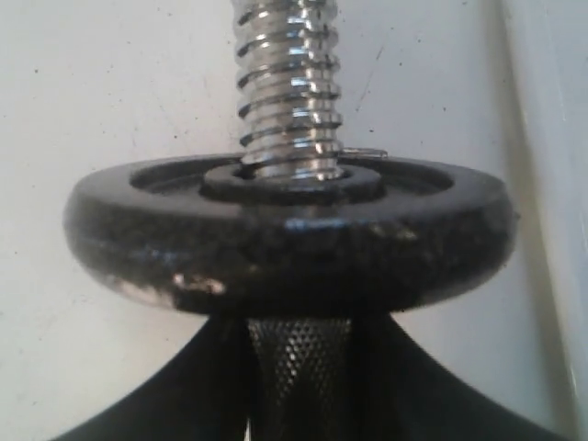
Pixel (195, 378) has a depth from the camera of 7.5 cm.
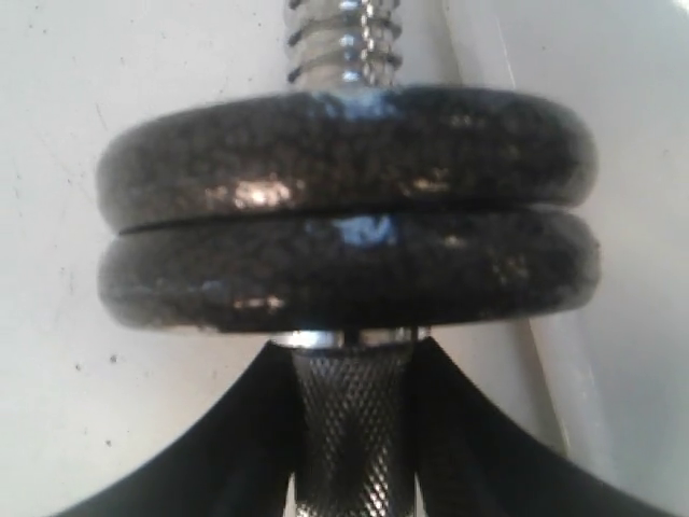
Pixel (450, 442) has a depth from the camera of 7.8 cm.
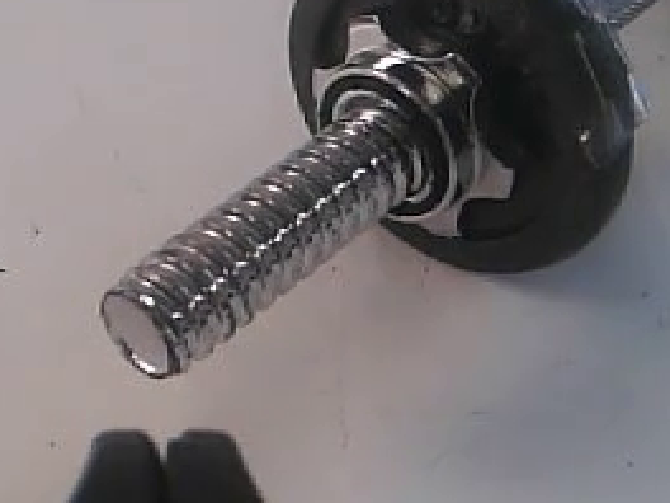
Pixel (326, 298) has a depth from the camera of 31.1 cm.
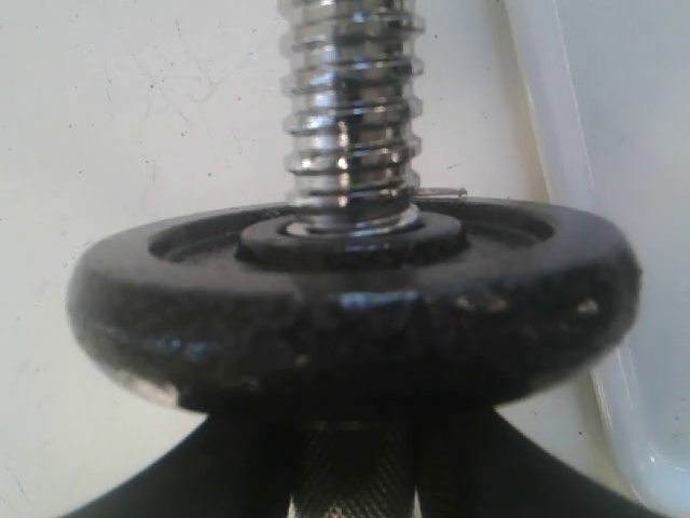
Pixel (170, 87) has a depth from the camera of 16.9 cm.
